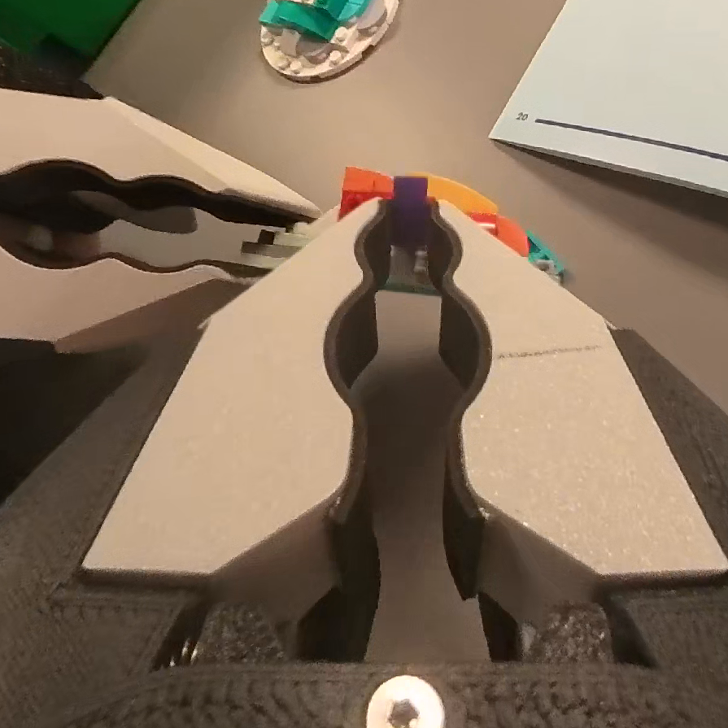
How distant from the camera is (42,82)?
0.548 feet

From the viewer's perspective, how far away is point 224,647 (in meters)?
0.064

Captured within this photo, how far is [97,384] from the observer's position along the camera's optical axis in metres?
0.258

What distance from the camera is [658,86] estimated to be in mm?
166

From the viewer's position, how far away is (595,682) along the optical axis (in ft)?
0.183

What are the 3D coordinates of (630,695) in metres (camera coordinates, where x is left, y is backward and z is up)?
(-0.021, -0.055, -0.025)

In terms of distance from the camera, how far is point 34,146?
0.165 meters

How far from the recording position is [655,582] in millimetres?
66

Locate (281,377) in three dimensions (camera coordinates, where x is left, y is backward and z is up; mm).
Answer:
(11, -90, -1)

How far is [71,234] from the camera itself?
202 mm

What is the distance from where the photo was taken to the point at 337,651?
0.612 ft
